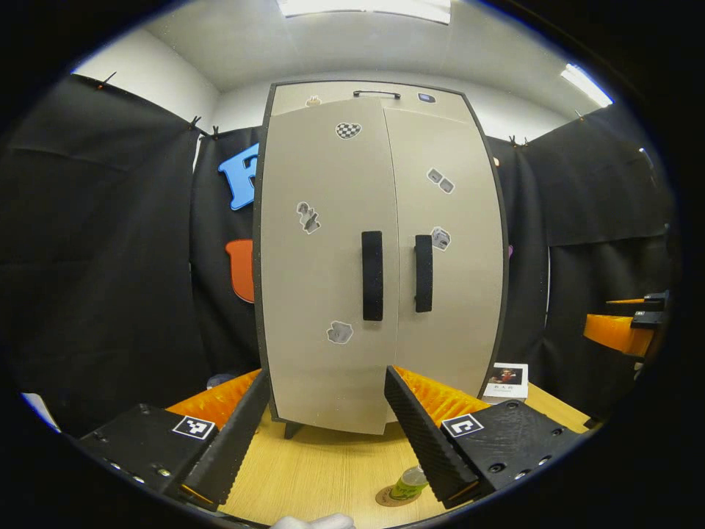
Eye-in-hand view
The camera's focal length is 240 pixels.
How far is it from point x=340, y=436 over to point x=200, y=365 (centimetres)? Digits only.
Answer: 76.2
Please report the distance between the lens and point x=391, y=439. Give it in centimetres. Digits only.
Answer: 44.4
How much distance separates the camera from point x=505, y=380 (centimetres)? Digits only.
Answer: 48.9
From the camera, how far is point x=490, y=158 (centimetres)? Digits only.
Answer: 41.6
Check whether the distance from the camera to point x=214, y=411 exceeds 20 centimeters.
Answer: no
